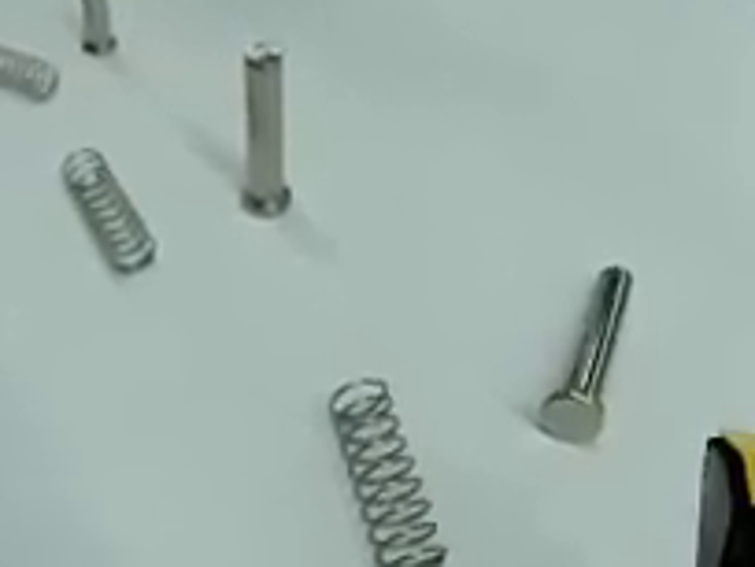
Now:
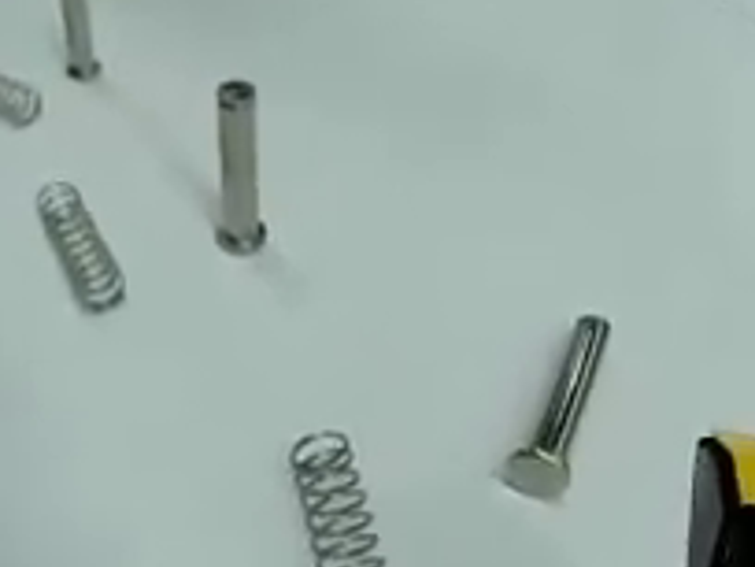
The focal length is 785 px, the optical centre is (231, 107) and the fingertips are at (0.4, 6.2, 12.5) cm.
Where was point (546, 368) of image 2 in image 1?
[573, 316]
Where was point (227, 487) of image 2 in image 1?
[259, 443]
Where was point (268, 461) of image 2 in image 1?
[304, 411]
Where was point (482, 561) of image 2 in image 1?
[522, 504]
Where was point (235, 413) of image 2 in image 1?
[263, 371]
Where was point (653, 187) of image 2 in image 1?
[663, 151]
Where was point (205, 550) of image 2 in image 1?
[246, 501]
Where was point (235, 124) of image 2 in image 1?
[263, 86]
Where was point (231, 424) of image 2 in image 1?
[260, 382]
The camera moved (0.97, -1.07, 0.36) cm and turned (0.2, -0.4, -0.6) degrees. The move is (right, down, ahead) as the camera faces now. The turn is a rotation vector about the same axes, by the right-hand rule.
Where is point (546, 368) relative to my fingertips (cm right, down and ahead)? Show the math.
Same point in image 1: (573, 316)
Lens distortion: too large to triangulate
Depth ≈ 20.7 cm
Right of the camera ≈ 9.2 cm
Down from the camera ≈ 7.6 cm
From the fingertips = (right, down, depth) - fingertips = (9.2, 7.6, 20.7) - (0.4, 6.2, 12.5) = (8.8, 1.4, 8.2) cm
Between the fingers? no
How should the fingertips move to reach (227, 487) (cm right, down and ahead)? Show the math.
Same point in image 1: (259, 443)
Lens distortion: too large to triangulate
Depth ≈ 18.1 cm
Right of the camera ≈ -0.1 cm
Down from the camera ≈ 9.6 cm
From the fingertips = (right, down, depth) - fingertips = (-0.1, 9.6, 18.1) - (0.4, 6.2, 12.5) = (-0.5, 3.4, 5.6) cm
Between the fingers? no
